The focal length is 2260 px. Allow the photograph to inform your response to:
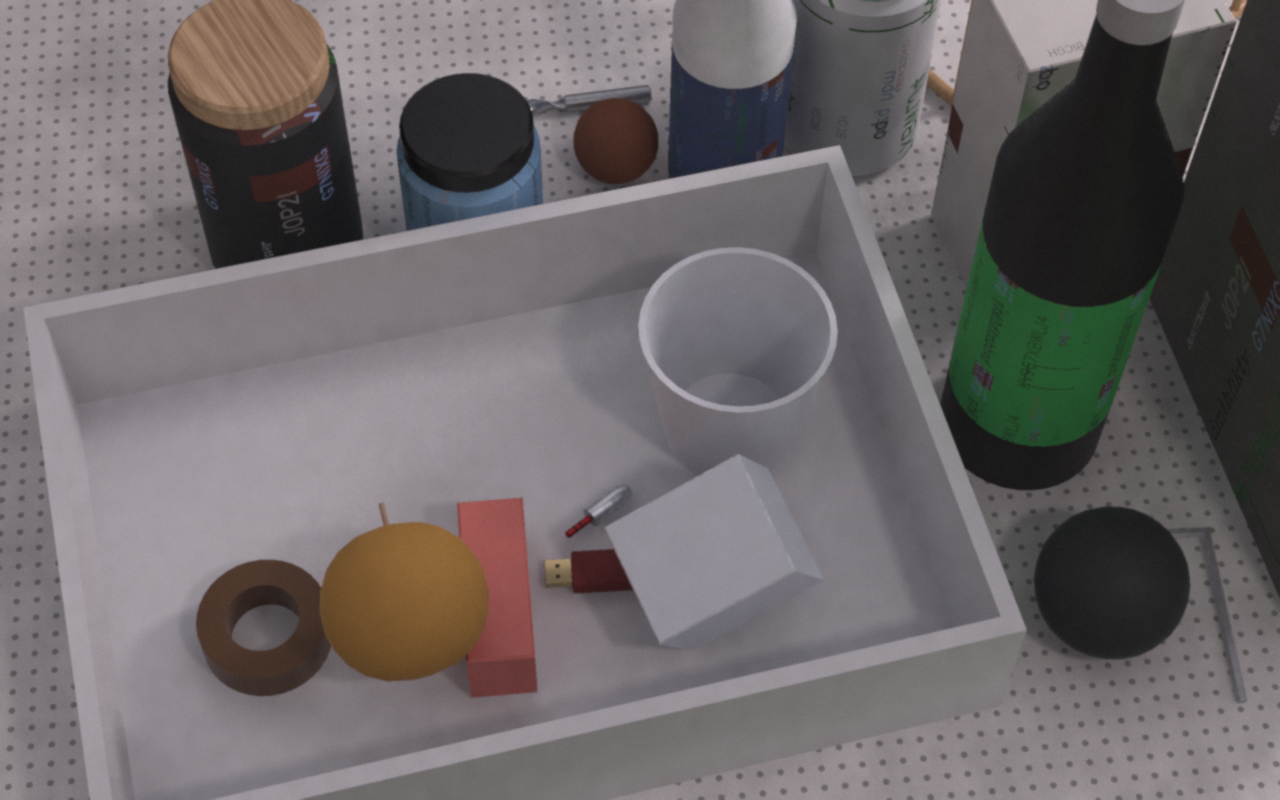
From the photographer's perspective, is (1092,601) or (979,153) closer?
(1092,601)

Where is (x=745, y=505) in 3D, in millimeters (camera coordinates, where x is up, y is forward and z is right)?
(-44, 944, 44)

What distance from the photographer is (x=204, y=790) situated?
959mm

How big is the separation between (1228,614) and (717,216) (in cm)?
29.6

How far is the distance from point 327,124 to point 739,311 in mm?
205

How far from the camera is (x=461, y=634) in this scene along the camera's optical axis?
3.012 feet

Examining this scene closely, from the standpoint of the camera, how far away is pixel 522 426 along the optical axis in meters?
1.06

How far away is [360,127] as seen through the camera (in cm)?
115.5

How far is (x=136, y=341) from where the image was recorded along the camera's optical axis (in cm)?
103.2

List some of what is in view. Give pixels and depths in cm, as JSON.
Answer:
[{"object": "hex key", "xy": [1219, 605], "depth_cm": 100.9}]

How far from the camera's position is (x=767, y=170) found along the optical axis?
1048mm

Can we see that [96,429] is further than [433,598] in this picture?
Yes

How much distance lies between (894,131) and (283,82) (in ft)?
1.02

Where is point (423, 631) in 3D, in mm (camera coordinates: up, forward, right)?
(-93, 907, -87)

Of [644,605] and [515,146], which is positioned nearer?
[644,605]

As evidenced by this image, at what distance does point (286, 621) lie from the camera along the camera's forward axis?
100.2 centimetres

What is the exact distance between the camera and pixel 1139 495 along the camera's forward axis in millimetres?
1044

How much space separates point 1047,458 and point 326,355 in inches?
13.48
